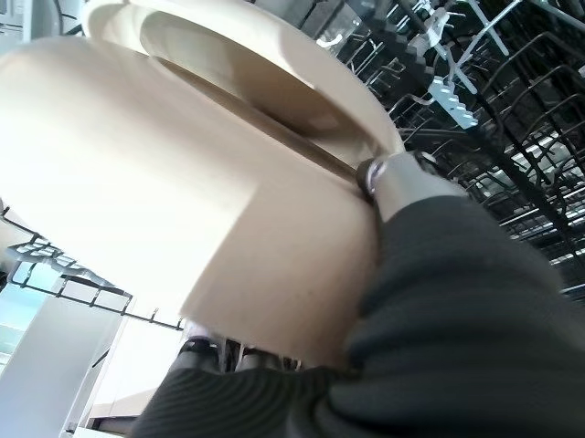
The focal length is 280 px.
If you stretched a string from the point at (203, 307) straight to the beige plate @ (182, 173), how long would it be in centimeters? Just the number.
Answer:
3.5
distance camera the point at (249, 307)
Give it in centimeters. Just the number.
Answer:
7.5
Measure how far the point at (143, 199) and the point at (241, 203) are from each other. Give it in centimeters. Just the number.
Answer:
2.4
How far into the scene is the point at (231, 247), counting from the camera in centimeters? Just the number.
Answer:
7.1
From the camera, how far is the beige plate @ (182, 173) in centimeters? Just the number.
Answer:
7.0
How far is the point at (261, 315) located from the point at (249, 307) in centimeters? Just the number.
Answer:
0.4
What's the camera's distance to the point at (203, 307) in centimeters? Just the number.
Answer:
7.5
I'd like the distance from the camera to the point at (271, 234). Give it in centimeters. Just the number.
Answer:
7.2
